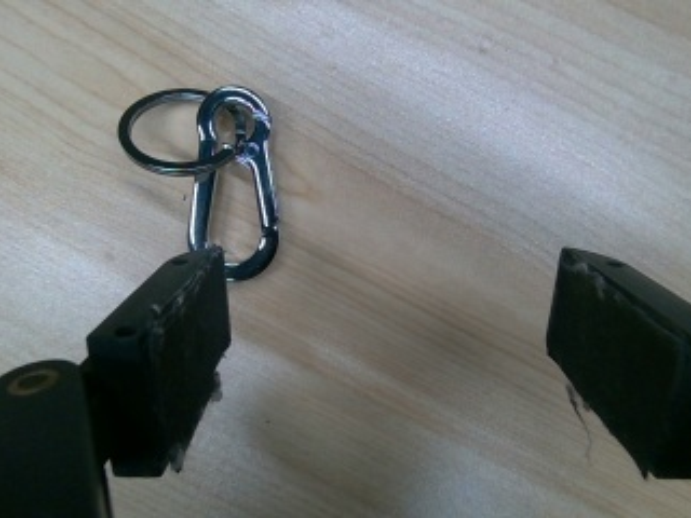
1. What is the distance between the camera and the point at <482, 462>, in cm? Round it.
about 13 centimeters
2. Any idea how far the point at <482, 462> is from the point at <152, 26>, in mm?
about 149 millimeters
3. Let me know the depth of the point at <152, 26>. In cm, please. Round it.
about 13 centimeters
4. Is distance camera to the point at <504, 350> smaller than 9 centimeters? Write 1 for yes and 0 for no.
0
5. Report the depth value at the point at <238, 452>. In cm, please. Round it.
about 13 centimeters
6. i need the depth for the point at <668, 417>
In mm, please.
about 66 millimeters
